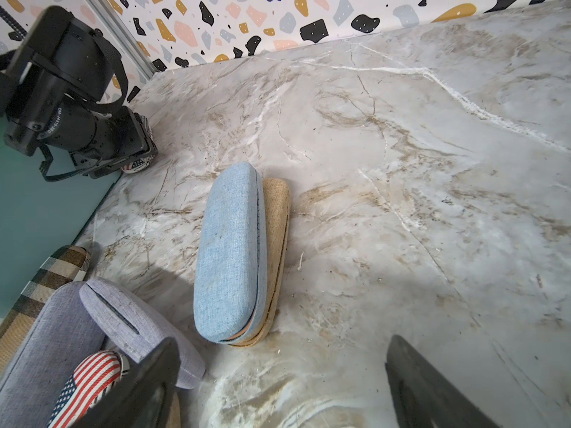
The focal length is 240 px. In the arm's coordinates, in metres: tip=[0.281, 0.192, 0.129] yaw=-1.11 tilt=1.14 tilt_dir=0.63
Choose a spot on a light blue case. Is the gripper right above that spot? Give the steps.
Light blue case: pixel (229, 293)
Spot straight below the gripper: (335, 377)
Error right in the image ≈ -0.058 m
Error up in the image ≈ 0.043 m
Image right, in the arm's axes = (cos(yaw), sin(yaw)) = (cos(-1.11), sin(-1.11)) = (0.445, -0.896)
Image up, in the arm's axes = (-sin(yaw), cos(yaw)) = (0.896, 0.445)
Move = error right × image right + error up × image up = -0.058 × (0.445, -0.896) + 0.043 × (0.896, 0.445) = (0.013, 0.071) m
Goal = tip + move = (0.281, 0.192) + (0.013, 0.071) = (0.294, 0.263) m
Length of the move = √(0.013² + 0.071²) = 0.072 m
Lined up (within 0.02 m)? 0.072 ≥ 0.02, so no
